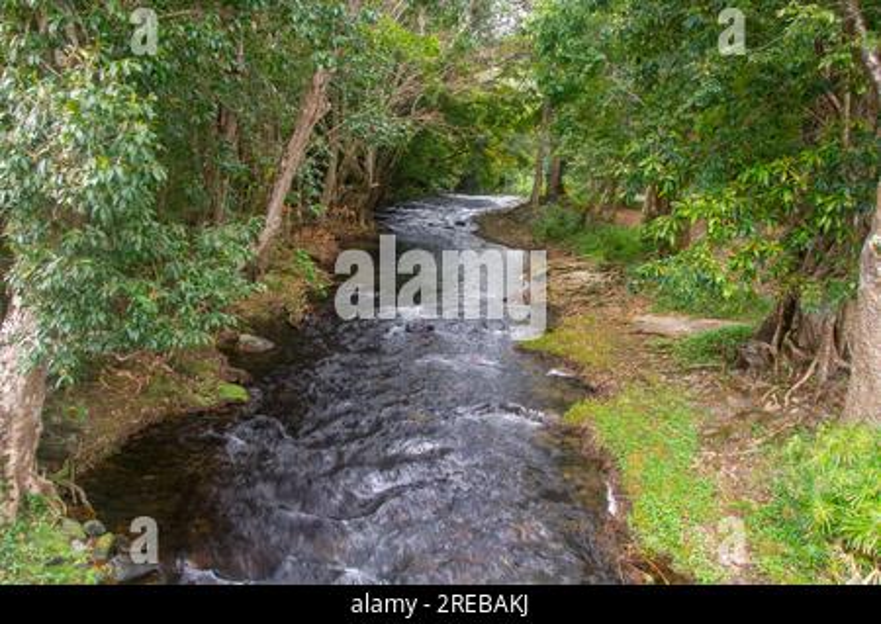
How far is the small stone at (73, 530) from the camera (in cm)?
607.0
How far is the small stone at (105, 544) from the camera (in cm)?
603.1
